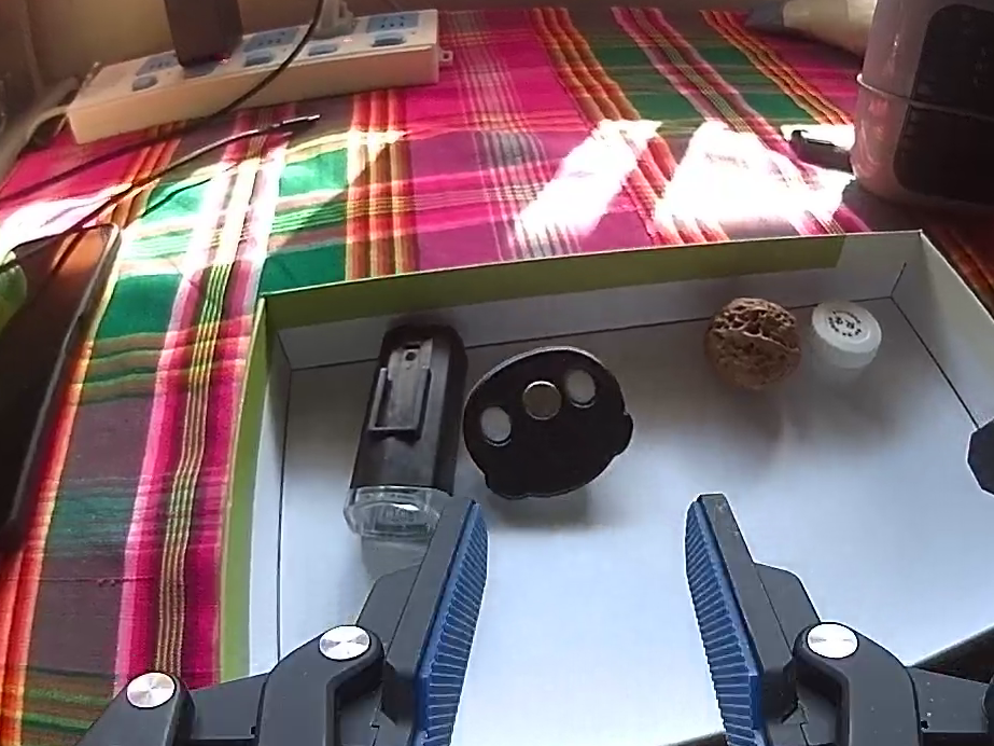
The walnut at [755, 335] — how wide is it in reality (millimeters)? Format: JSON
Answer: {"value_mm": 31}
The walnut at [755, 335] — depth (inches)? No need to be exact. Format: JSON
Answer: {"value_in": 8}
